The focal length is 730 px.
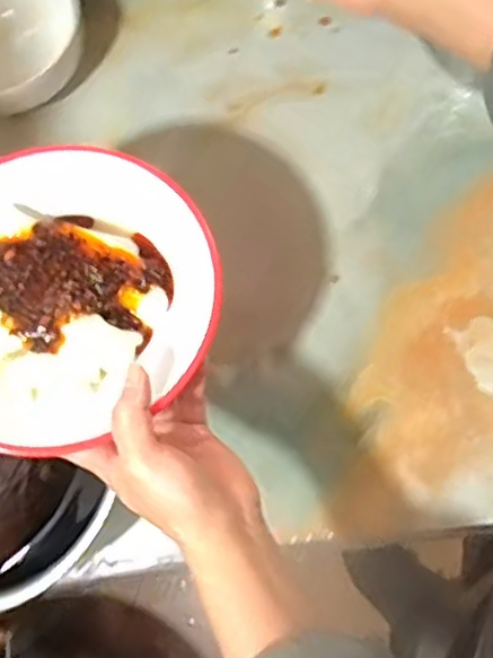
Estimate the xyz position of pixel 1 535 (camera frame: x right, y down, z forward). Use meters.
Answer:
(-0.173, 0.143, 0.563)

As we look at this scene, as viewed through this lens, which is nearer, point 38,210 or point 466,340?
point 38,210

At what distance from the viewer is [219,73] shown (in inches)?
27.87

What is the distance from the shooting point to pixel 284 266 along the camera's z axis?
647 mm

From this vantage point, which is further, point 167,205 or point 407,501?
point 407,501

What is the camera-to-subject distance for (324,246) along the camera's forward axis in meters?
0.65

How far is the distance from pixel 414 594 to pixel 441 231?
1.916ft

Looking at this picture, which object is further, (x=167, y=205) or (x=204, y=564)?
(x=167, y=205)

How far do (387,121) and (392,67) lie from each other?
0.171ft

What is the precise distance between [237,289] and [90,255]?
6.87 inches

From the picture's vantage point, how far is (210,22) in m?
0.70

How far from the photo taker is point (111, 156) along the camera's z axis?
1.643ft

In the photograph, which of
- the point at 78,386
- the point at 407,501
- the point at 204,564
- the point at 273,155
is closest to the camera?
the point at 204,564

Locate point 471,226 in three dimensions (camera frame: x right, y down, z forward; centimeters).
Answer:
(20.4, -9.3, 65.0)

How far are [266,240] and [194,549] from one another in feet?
0.98

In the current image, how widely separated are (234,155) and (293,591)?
0.38 meters

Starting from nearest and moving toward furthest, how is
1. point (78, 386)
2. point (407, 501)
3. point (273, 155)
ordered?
point (78, 386) → point (407, 501) → point (273, 155)

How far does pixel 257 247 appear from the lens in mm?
648

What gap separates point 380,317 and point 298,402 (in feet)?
0.33

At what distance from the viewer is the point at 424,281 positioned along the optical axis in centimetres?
63.9

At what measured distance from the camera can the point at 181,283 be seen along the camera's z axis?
0.50 metres

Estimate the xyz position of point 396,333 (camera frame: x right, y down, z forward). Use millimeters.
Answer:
(128, 3, 625)

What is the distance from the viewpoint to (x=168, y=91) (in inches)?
28.03
